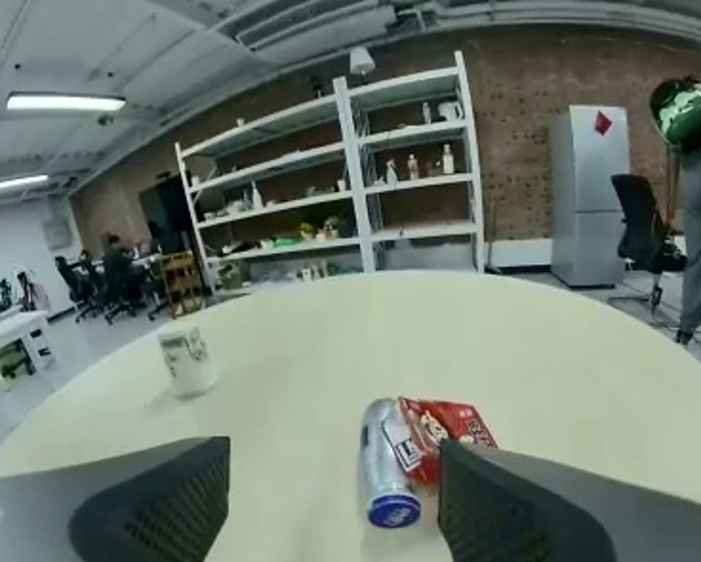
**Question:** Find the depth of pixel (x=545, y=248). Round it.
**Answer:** about 2.6 metres

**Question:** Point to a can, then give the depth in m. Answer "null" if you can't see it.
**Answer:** (x=387, y=465), 0.2 metres

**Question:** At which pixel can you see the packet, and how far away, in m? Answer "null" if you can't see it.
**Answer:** (x=450, y=425), 0.2 metres

